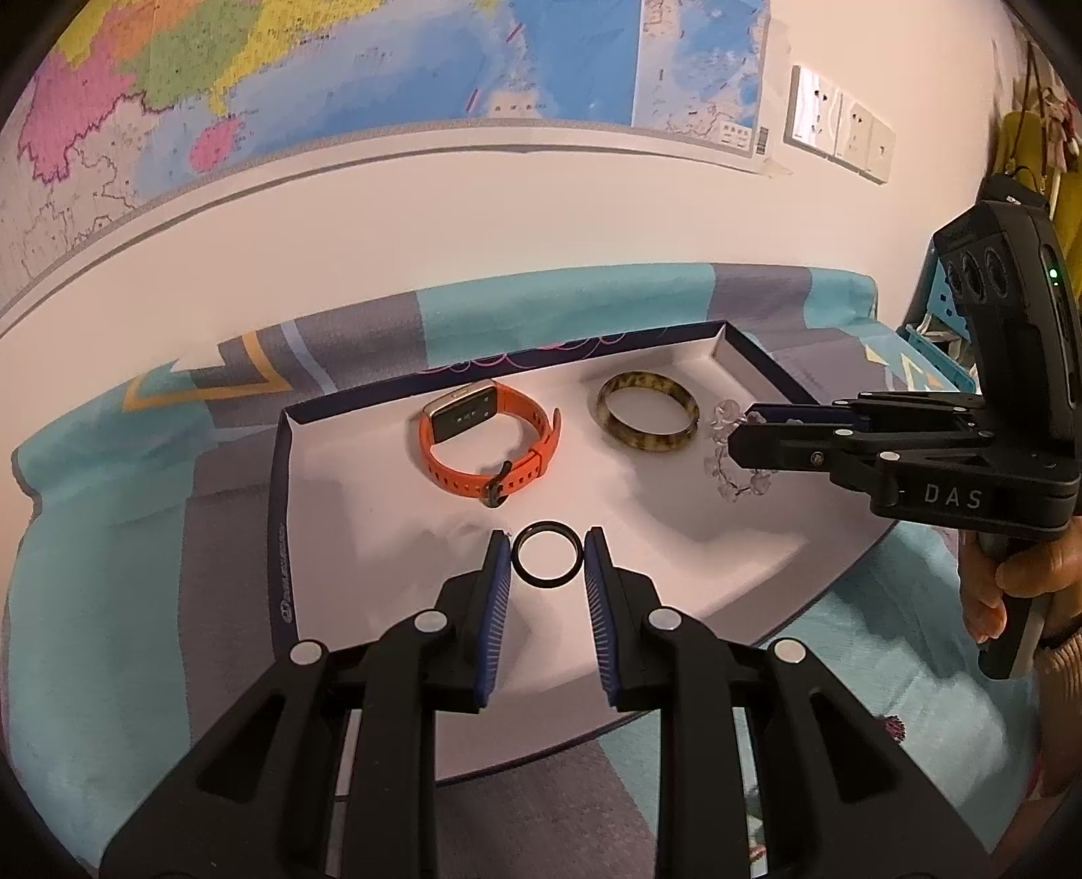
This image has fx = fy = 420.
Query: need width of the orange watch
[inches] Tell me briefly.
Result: 2.6 inches or so.
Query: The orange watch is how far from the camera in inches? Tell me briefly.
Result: Around 8.2 inches.
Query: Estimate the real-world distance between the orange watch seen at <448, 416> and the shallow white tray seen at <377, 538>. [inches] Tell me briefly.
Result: ~2.8 inches
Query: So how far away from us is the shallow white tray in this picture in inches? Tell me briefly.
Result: The camera is 6.9 inches from the shallow white tray.
